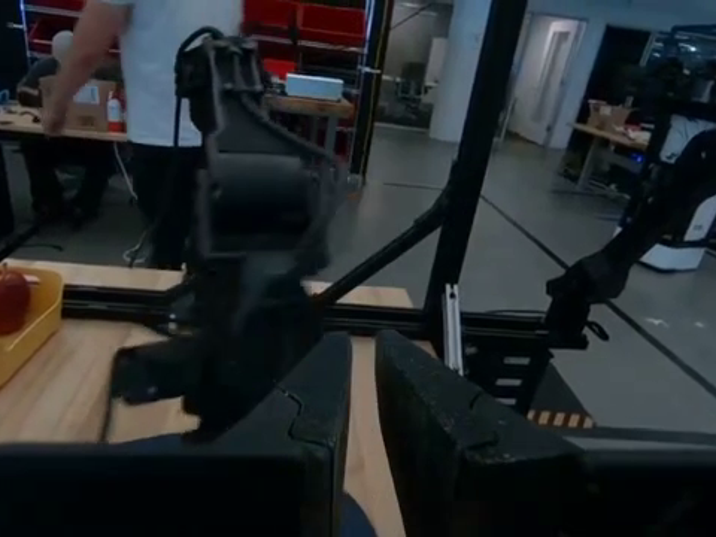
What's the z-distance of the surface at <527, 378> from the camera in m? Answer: 0.86
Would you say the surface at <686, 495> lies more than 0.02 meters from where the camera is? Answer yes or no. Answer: Yes
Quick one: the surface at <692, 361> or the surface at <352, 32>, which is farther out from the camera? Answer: surface at <352, 32>
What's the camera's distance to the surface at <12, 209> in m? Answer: 3.11
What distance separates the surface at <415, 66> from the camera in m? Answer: 5.55
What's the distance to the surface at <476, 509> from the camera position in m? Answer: 0.06
